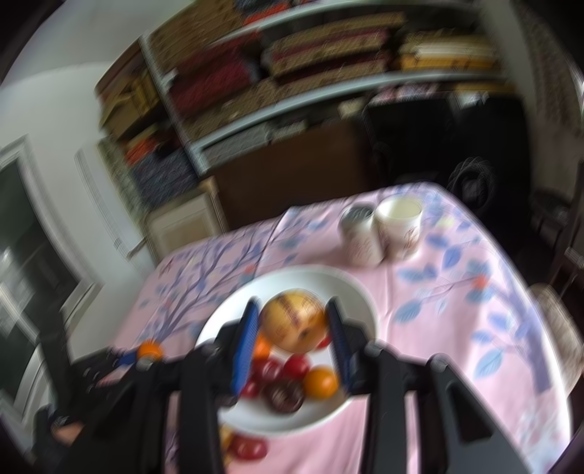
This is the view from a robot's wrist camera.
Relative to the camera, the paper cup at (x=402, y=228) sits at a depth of 28.2 cm.
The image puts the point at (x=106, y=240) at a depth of 108.1 cm.
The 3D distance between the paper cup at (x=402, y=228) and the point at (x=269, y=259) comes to 27.4 cm.
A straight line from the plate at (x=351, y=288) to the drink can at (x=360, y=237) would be 7.6 cm long.
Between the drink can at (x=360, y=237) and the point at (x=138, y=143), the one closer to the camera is the drink can at (x=360, y=237).
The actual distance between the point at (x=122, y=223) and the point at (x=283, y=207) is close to 111.3 cm.
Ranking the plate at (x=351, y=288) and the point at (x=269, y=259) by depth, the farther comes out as the point at (x=269, y=259).
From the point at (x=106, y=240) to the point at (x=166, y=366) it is 154.1 cm.
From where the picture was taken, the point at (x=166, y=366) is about 6.6 cm away.
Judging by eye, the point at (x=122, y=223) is 120.1 cm from the camera.
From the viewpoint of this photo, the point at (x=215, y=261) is 54.9 cm away.
